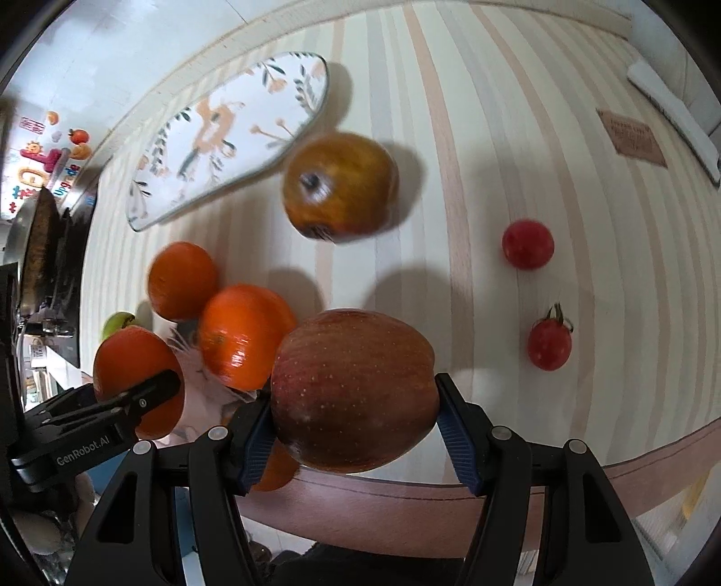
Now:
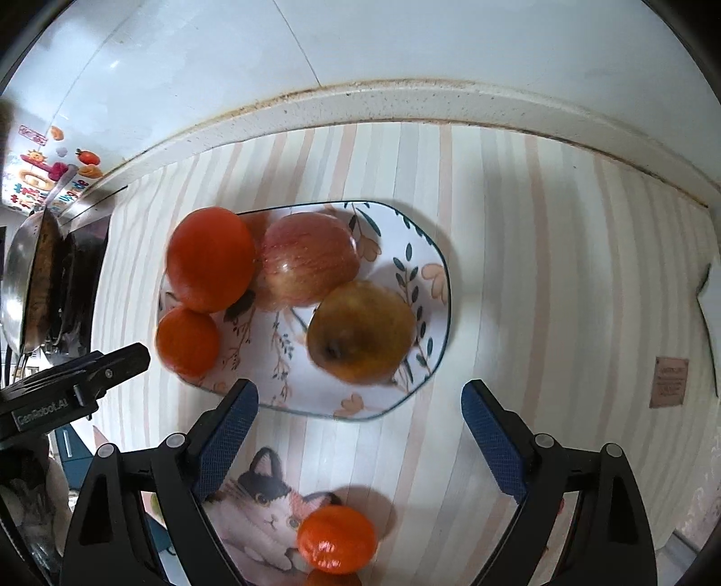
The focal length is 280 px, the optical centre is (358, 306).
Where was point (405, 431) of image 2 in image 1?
hidden
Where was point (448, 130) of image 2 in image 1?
[341, 21]
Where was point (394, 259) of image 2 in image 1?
[295, 80]
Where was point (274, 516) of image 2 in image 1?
hidden
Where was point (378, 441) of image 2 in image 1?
hidden
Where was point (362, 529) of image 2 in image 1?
[266, 294]
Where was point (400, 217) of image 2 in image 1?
[293, 54]
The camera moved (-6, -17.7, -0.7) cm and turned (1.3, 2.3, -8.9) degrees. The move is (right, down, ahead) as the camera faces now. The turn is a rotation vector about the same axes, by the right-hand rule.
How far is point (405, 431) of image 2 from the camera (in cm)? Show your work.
In image 1: hidden, so can't triangulate
Depth by eye ≈ 19.3 cm
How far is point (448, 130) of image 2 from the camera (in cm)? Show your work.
In image 1: (341, 21)
Lens distortion: too large to triangulate
Depth by eye ≈ 21.7 cm
